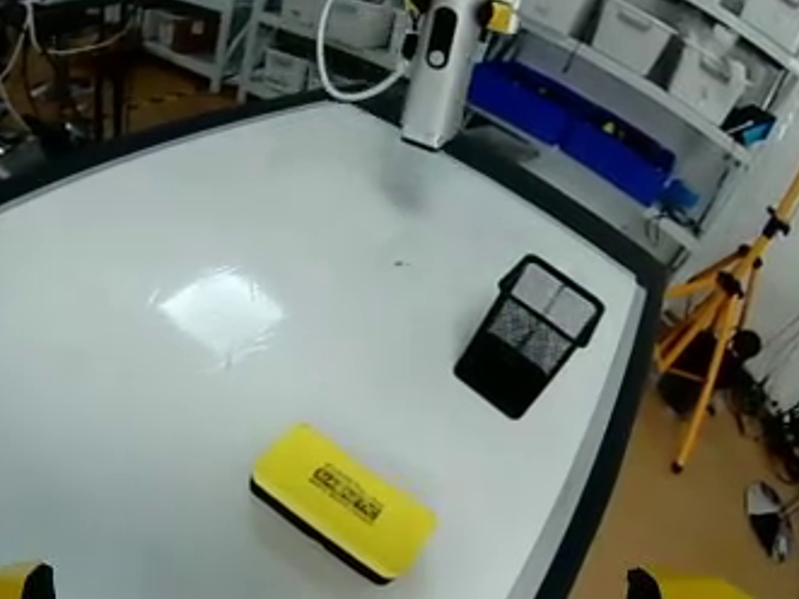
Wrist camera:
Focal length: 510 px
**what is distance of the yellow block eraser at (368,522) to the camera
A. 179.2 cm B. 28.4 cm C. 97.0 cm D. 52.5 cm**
B

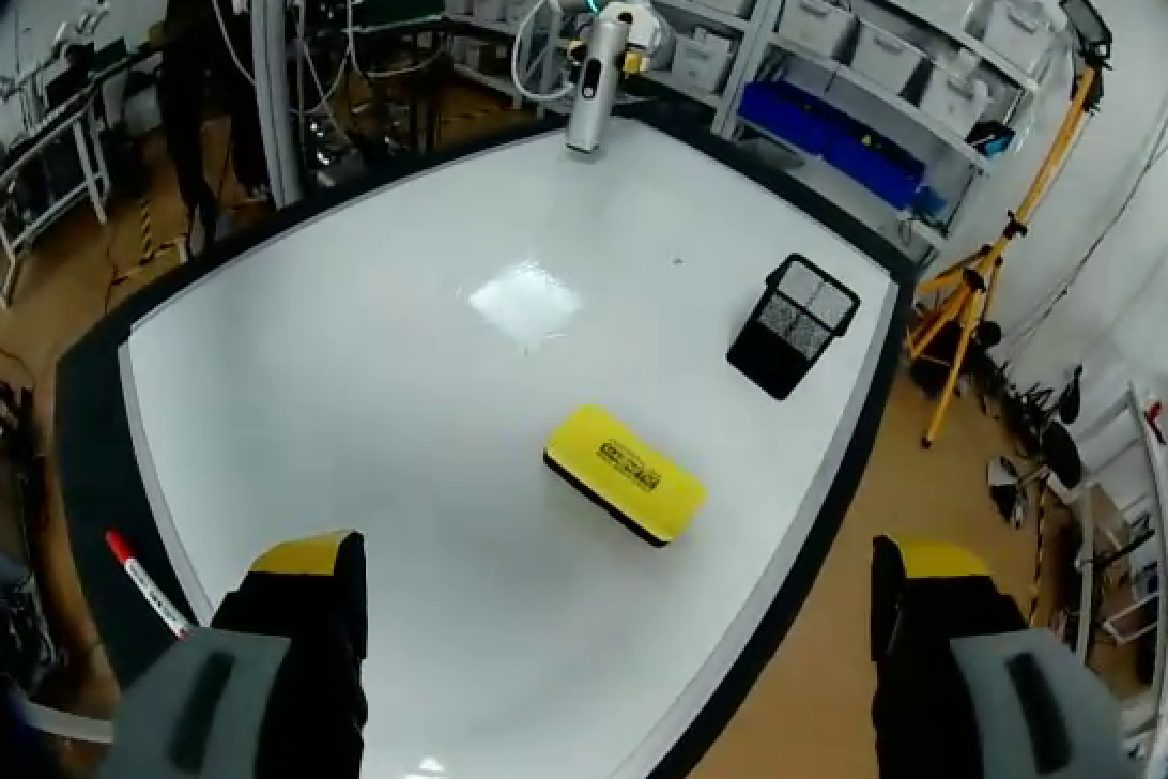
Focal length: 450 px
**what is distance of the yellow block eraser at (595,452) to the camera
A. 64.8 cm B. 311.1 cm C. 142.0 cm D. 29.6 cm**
D

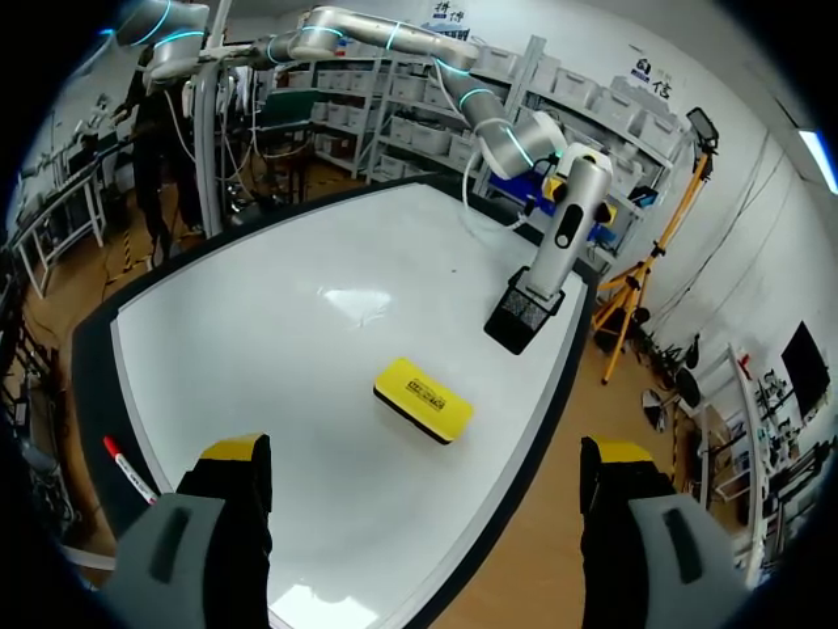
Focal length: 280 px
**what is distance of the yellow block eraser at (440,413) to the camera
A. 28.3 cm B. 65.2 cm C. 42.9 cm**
A

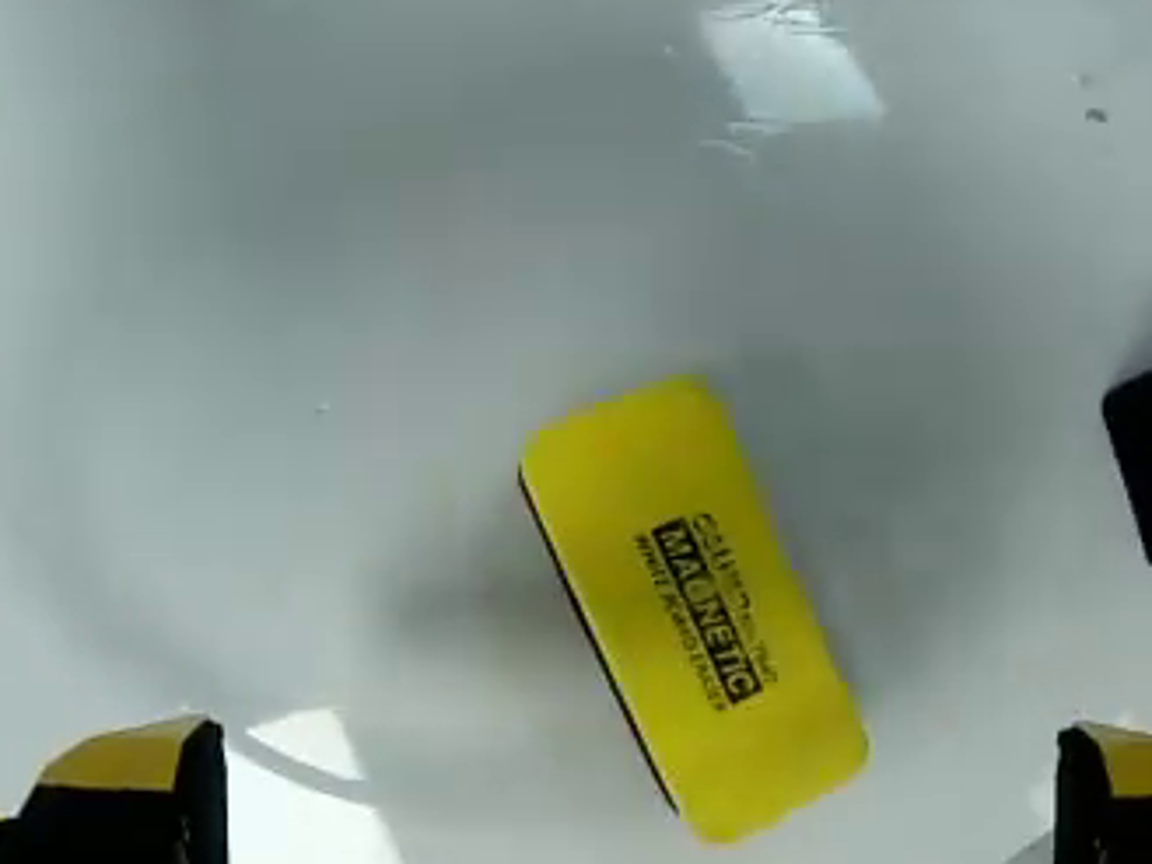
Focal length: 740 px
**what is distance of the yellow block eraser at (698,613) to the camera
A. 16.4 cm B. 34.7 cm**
A

